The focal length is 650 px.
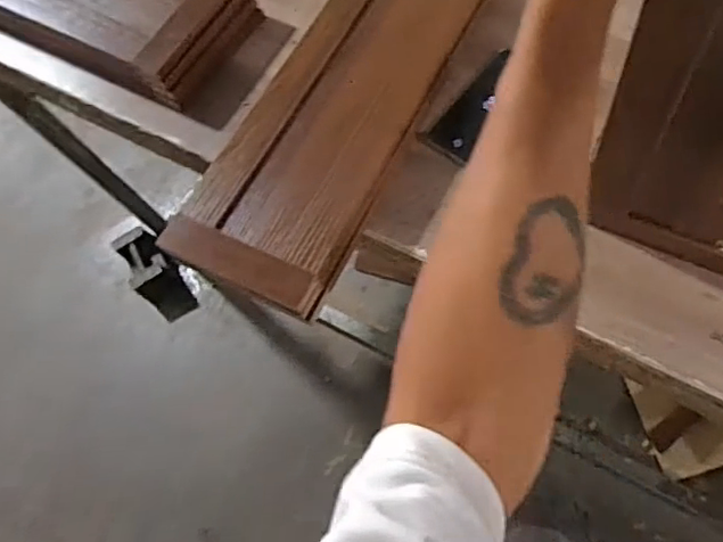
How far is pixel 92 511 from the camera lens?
5.228 ft

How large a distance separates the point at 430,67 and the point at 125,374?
128.6cm

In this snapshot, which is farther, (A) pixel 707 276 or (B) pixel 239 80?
(B) pixel 239 80

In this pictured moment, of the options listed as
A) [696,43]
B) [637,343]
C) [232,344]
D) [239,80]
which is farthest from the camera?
[232,344]

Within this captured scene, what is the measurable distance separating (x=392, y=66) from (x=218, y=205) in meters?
0.25

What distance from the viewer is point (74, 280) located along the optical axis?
180.4cm

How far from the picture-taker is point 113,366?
5.711ft

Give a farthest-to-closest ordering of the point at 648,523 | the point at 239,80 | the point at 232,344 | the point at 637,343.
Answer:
the point at 232,344 → the point at 648,523 → the point at 239,80 → the point at 637,343

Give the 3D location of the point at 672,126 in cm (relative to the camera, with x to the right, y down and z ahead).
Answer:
(24.2, -11.3, 47.4)

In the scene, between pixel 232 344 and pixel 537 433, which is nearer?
pixel 537 433

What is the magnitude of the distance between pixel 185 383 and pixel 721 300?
1.33 metres

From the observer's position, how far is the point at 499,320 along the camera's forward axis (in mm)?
306

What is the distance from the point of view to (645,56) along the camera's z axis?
0.42m

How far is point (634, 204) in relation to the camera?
1.987 feet

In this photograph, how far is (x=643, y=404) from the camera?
1.39 metres

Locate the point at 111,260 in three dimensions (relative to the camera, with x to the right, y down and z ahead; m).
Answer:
(-0.648, -0.043, 1.784)

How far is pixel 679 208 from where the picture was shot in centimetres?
57.5

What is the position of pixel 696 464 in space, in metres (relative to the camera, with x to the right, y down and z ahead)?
(0.709, 0.398, 1.373)

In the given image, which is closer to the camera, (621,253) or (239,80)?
(621,253)

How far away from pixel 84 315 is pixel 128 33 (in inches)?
45.92

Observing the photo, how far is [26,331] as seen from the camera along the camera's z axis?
1.79 meters

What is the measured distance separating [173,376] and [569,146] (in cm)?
151.6

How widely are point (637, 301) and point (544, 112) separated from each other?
409 millimetres
